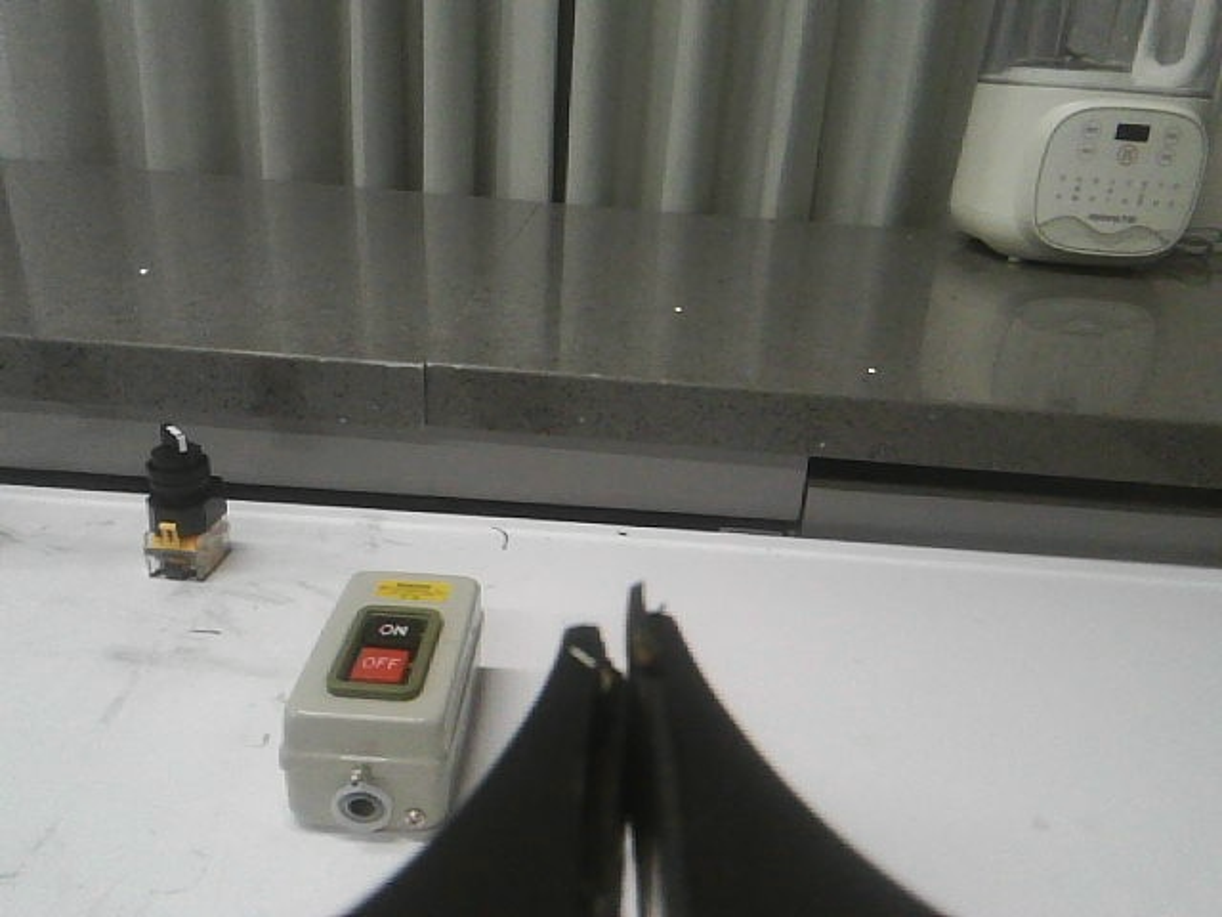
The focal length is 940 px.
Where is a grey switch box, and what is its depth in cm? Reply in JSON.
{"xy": [382, 698], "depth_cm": 32.6}
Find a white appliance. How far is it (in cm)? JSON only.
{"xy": [1089, 144], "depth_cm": 83.3}
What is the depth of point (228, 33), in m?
1.081
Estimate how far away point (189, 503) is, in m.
0.465
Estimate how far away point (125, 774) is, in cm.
35.5
